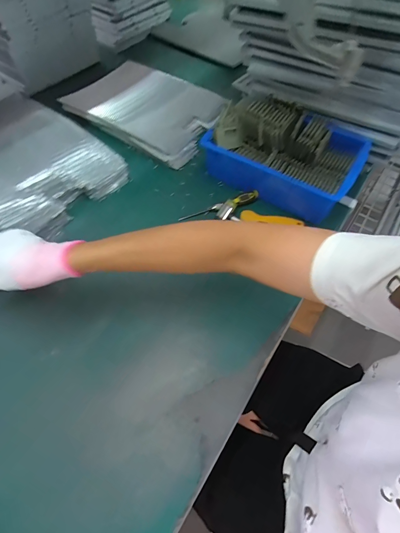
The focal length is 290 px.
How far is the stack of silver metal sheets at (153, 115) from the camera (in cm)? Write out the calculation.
Opposite edges: (64, 95), (188, 162)
True span ≈ 35.8 cm
Span in pixels = sqrt((188 - 64)^2 + (162 - 95)^2) = 141 px
Distance from the camera = focal length * true span / span in pixels = 290 * 35.8 / 141 = 73.6 cm
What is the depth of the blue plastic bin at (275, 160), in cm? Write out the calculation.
Opposite edges: (215, 124), (351, 187)
True span ≈ 31.9 cm
Span in pixels = sqrt((351 - 215)^2 + (187 - 124)^2) = 150 px
Distance from the camera = focal length * true span / span in pixels = 290 * 31.9 / 150 = 61.7 cm
